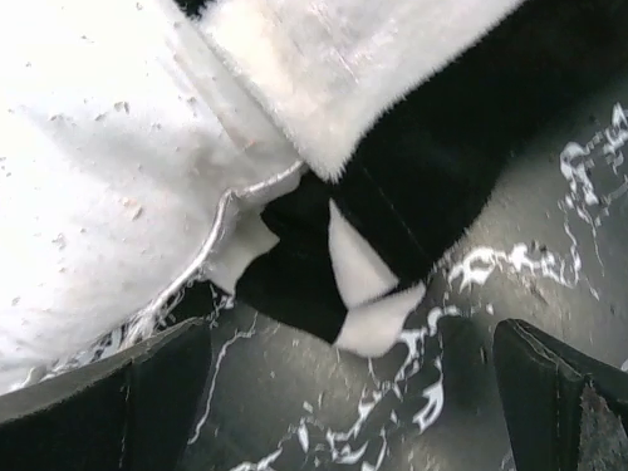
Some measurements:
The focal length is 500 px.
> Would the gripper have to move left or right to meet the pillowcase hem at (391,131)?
right
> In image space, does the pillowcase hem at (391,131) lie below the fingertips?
no
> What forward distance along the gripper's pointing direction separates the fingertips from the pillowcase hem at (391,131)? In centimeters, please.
6.0
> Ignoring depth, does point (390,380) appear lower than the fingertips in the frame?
yes
